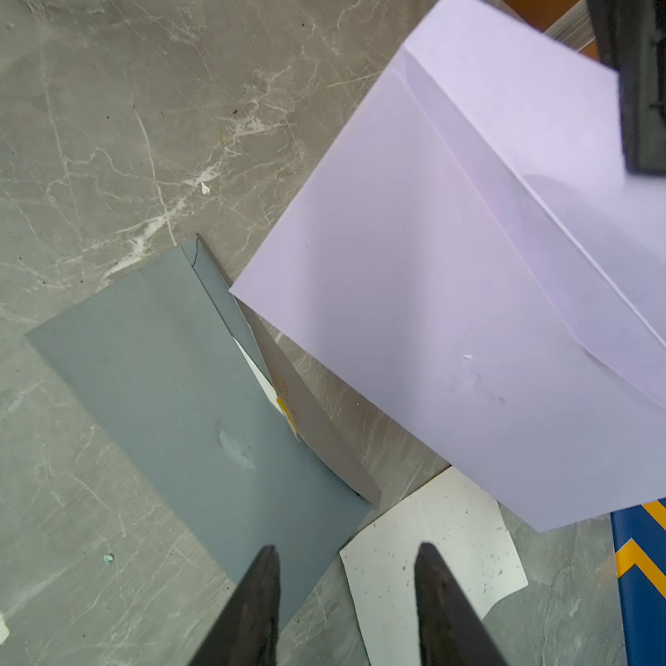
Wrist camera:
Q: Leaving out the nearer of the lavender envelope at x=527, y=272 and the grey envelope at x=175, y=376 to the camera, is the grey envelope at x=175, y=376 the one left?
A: Yes
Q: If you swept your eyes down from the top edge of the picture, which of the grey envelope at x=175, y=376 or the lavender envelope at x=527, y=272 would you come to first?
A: The lavender envelope
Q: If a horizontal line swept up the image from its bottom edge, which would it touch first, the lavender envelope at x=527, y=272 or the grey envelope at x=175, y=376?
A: The grey envelope
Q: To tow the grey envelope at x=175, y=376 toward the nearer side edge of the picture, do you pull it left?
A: Yes
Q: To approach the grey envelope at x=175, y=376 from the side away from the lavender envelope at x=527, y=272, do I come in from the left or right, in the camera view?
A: Left
